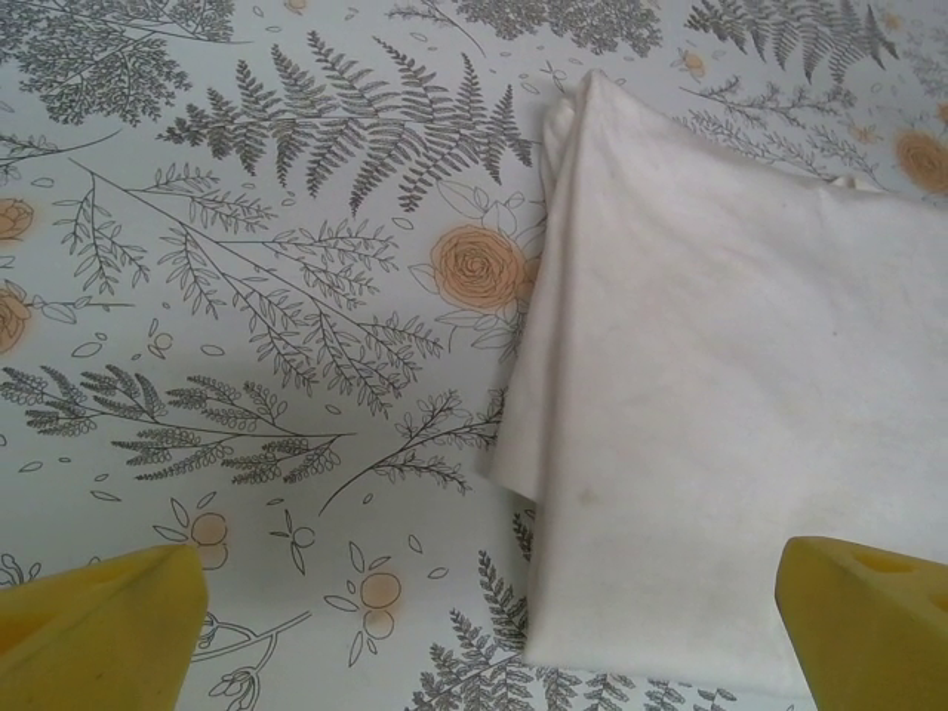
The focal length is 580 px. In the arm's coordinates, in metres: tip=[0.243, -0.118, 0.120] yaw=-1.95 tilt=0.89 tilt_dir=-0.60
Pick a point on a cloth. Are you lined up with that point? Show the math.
Cloth: at (729, 385)
Where the gripper would land, going straight down: (407, 589)
Error right in the picture ≈ 0.130 m
Error up in the picture ≈ 0.077 m
Picture right, in the arm's axes = (cos(yaw), sin(yaw)) = (cos(-1.95), sin(-1.95)) = (-0.370, -0.929)
Picture up, in the arm's axes = (-sin(yaw), cos(yaw)) = (0.929, -0.370)
Move = error right × picture right + error up × picture up = 0.130 × (-0.370, -0.929) + 0.077 × (0.929, -0.370) = (0.023, -0.149) m
Target = tip + move = (0.243, -0.118) + (0.023, -0.149) = (0.266, -0.267) m
Distance to move = √(0.023² + (-0.149)²) = 0.151 m
Lined up (within 0.02 m)? 0.151 ≥ 0.02, so no
